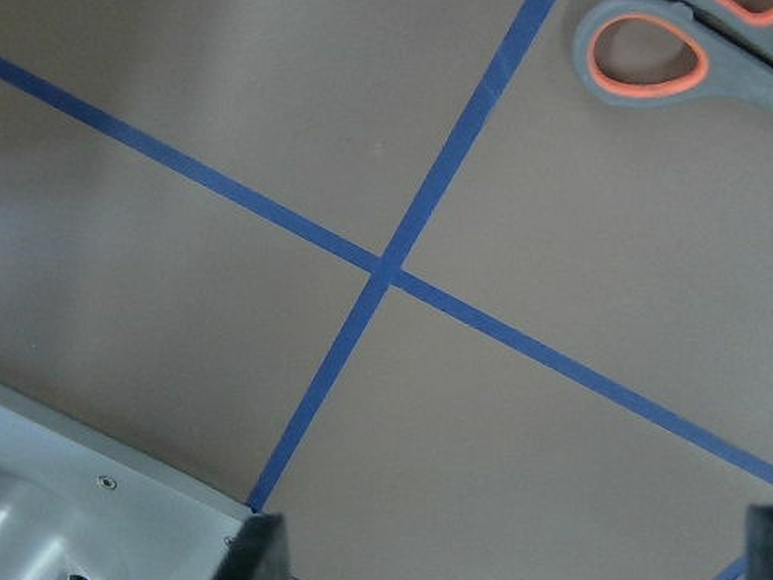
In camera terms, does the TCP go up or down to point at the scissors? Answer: Up
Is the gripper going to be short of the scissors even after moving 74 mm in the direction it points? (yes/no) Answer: Yes
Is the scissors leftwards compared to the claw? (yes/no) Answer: No
